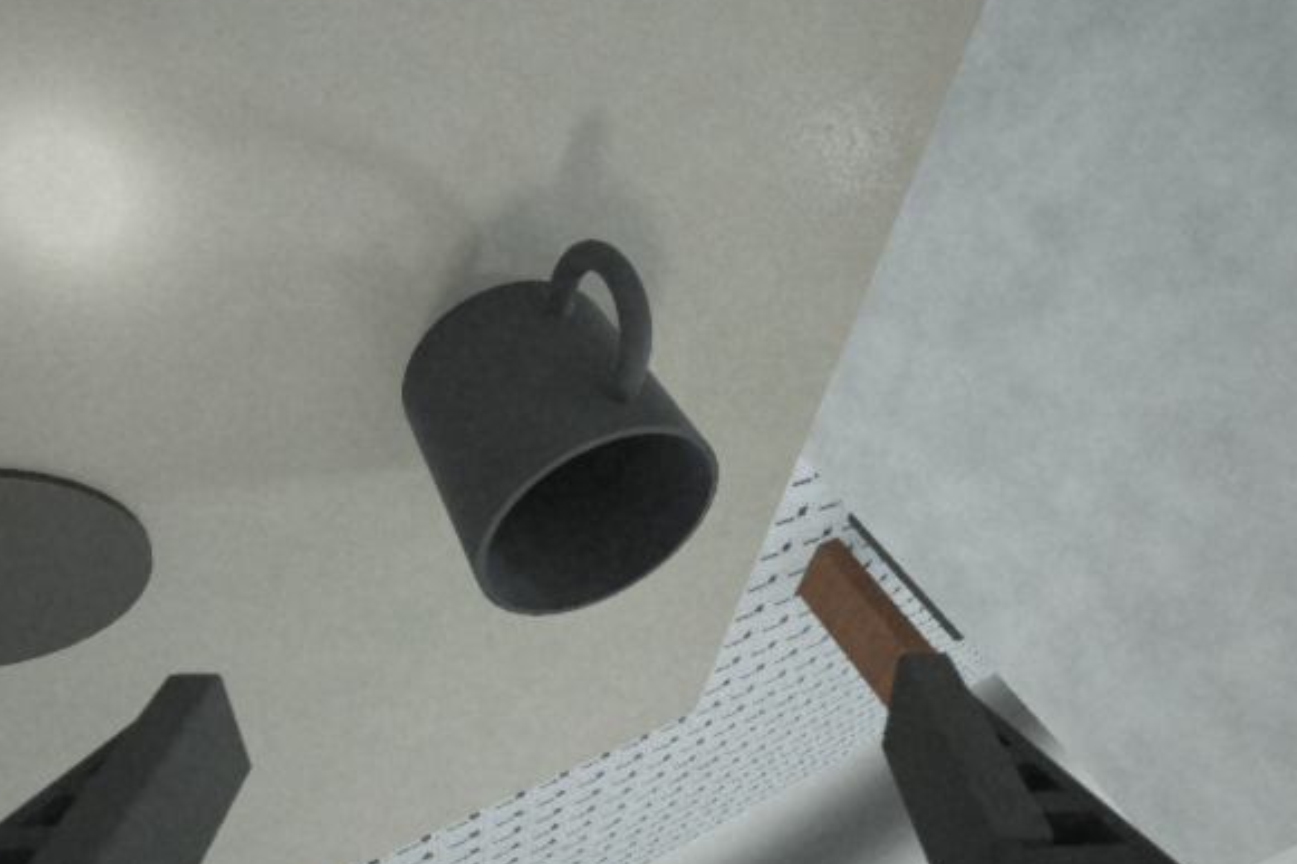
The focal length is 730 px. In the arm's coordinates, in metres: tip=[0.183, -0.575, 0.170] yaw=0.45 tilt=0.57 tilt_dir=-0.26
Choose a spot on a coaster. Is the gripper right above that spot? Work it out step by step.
Coaster: pixel (25, 565)
Spot straight below the gripper: (306, 147)
Offset right in the picture ≈ -0.125 m
Offset up in the picture ≈ -0.115 m
Picture right, in the arm's axes = (cos(yaw), sin(yaw)) = (cos(0.45), sin(0.45)) = (0.900, 0.435)
Picture up, in the arm's axes = (-sin(yaw), cos(yaw)) = (-0.435, 0.900)
Move = offset right · picture right + offset up · picture up = -0.125 · (0.900, 0.435) + (-0.115) · (-0.435, 0.900) = (-0.062, -0.158) m
Goal = tip + move = (0.183, -0.575) + (-0.062, -0.158) = (0.121, -0.733) m
Length of the move = √((-0.062)² + (-0.158)²) = 0.170 m
Lined up (within 0.02 m)? 0.170 ≥ 0.02, so no
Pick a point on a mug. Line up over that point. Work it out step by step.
Mug: pixel (543, 407)
Spot straight below the gripper: (306, 147)
Offset right in the picture ≈ 0.039 m
Offset up in the picture ≈ -0.062 m
Picture right, in the arm's axes = (cos(yaw), sin(yaw)) = (cos(0.45), sin(0.45)) = (0.900, 0.435)
Picture up, in the arm's axes = (-sin(yaw), cos(yaw)) = (-0.435, 0.900)
Move = offset right · picture right + offset up · picture up = 0.039 · (0.900, 0.435) + (-0.062) · (-0.435, 0.900) = (0.062, -0.039) m
Goal = tip + move = (0.183, -0.575) + (0.062, -0.039) = (0.245, -0.614) m
Length of the move = √(0.062² + (-0.039)²) = 0.073 m
Lined up to begin with (within 0.02 m)? 0.073 ≥ 0.02, so no
